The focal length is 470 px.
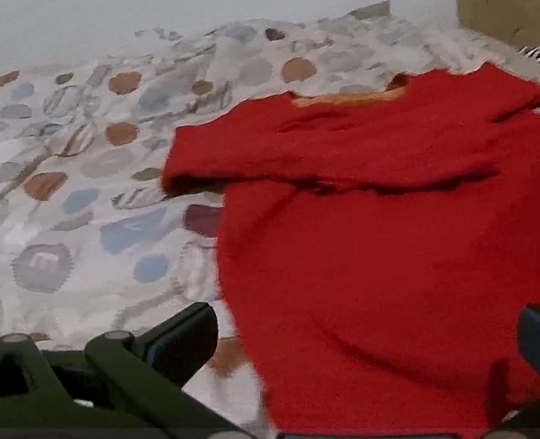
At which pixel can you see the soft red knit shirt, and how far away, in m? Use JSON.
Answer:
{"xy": [400, 235], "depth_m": 0.316}

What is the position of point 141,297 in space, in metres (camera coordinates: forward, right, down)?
(0.349, -0.099, 0.059)

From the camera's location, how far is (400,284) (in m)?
0.274

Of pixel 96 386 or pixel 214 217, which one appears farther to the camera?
pixel 214 217

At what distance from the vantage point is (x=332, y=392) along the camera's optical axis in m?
0.220

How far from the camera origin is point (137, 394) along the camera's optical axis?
0.080m

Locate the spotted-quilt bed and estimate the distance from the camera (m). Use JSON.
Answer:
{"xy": [32, 159], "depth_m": 0.587}

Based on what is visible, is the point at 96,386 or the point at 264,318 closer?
the point at 96,386

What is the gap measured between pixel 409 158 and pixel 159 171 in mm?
306

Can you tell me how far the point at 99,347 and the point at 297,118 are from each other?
1.584 feet

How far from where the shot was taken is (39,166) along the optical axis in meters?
0.586

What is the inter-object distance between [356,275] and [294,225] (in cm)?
8.2

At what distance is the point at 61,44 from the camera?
150.9 centimetres

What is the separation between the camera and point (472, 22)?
1.527 m

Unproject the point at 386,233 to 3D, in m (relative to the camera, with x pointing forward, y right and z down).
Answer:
(0.321, 0.081, 0.010)

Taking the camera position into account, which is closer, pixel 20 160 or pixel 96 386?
pixel 96 386

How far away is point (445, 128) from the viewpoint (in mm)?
443

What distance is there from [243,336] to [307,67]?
0.561 metres

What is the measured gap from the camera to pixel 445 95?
558mm
